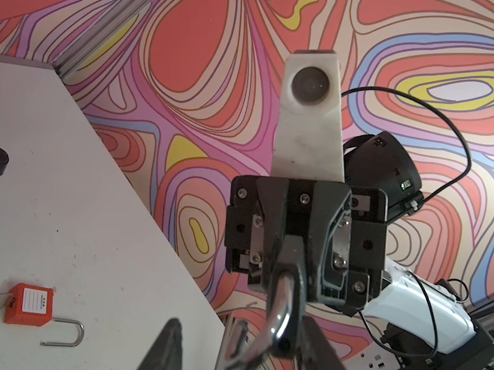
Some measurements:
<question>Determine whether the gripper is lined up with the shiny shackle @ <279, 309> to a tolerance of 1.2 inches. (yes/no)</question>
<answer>yes</answer>
